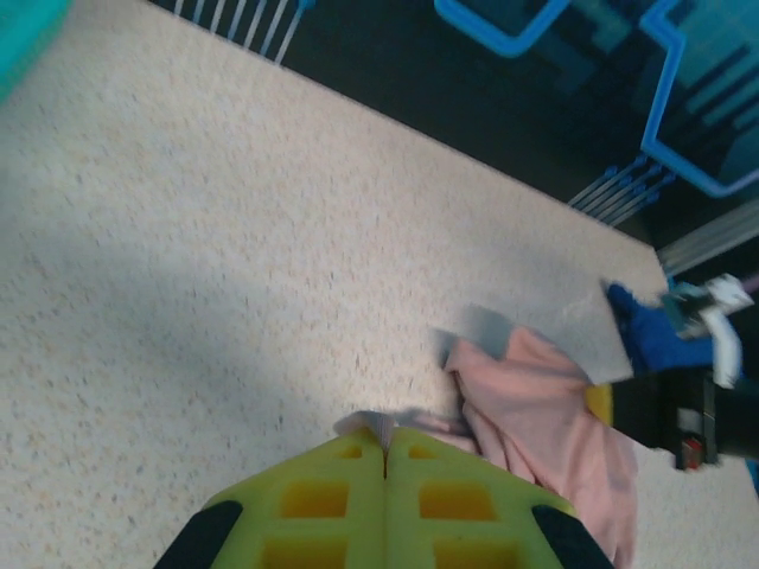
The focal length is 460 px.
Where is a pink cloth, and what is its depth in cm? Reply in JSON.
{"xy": [530, 421], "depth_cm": 39.5}
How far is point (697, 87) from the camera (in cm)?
57.7
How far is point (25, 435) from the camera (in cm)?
25.2
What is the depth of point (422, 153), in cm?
60.2
